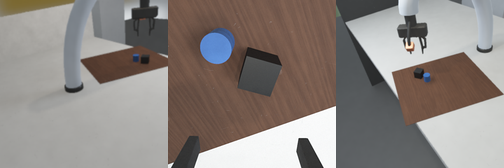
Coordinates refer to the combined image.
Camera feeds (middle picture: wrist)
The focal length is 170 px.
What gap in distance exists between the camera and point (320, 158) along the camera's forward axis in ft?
1.01

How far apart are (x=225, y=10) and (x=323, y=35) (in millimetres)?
121

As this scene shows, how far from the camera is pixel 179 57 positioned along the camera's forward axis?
226mm

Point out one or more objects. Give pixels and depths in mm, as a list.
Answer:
- cylinder (217, 45): 183 mm
- block (259, 72): 192 mm

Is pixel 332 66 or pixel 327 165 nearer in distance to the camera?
pixel 332 66

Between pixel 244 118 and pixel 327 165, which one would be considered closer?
pixel 244 118

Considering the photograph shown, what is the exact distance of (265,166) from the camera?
317 millimetres

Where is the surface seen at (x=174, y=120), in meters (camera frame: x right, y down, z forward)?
(-0.123, 0.058, 0.271)

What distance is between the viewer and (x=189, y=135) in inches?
11.19

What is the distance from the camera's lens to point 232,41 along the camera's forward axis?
0.20 m

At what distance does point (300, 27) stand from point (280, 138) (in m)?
0.18

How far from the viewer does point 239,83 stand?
0.648 feet

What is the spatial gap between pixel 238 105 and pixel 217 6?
138 mm

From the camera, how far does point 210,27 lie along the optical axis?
0.21 metres

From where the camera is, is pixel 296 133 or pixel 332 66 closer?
pixel 332 66

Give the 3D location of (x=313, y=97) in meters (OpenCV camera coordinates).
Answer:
(0.087, 0.019, 0.251)

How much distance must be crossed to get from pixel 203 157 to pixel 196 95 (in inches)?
5.10

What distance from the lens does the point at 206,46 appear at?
0.602ft
